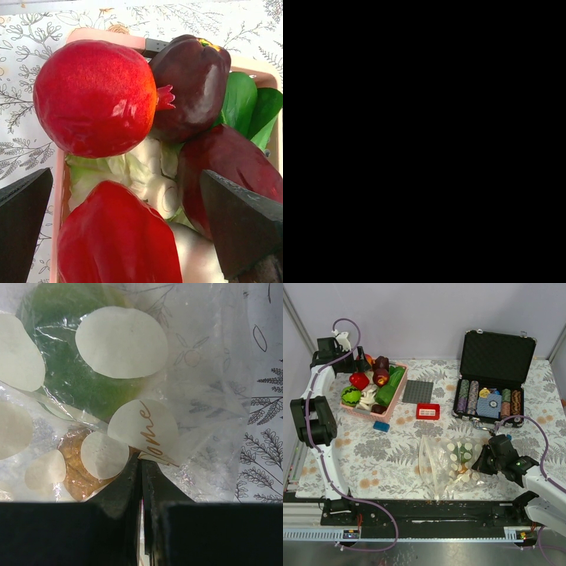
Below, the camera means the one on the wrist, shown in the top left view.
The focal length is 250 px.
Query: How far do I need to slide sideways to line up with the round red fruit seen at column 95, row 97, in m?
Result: 0.014 meters left
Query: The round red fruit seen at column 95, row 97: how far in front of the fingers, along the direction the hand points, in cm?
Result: 1.8 centimeters
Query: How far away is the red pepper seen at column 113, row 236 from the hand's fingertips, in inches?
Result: 1.3 inches
